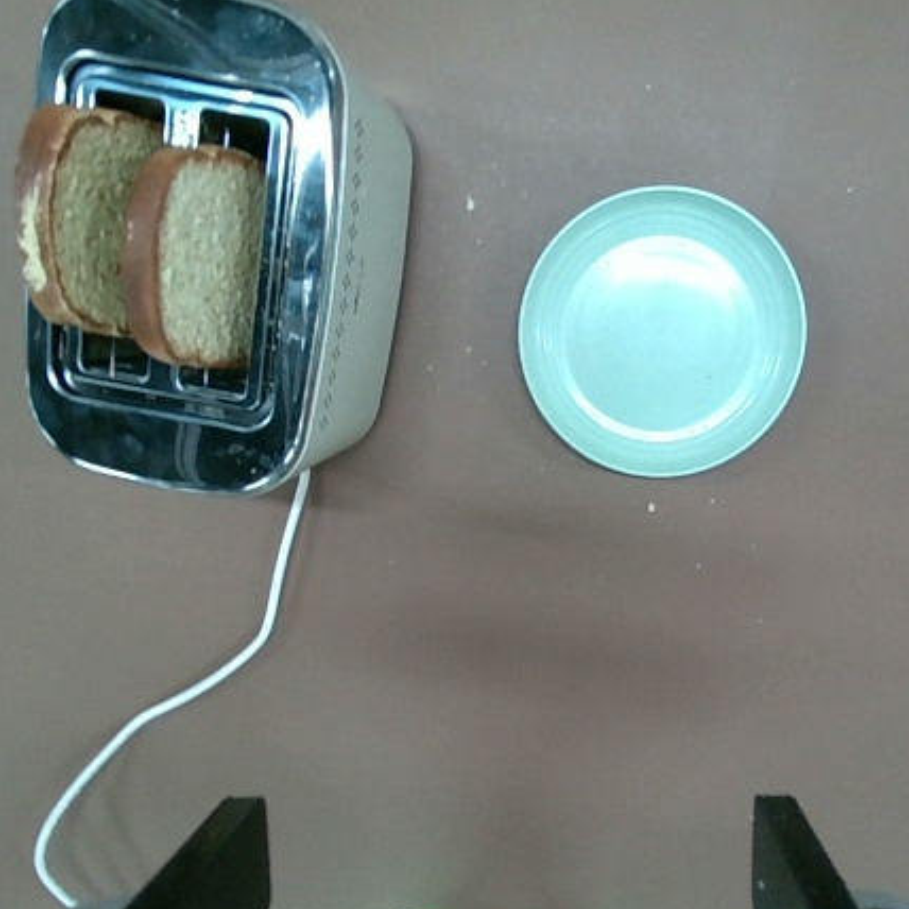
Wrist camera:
Query: In standard image coordinates, is the x value of the toaster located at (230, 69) less than half the image width?
Result: Yes.
Query: Is more or less of the toaster found on the photo's right half than on its left half?
Result: Less.
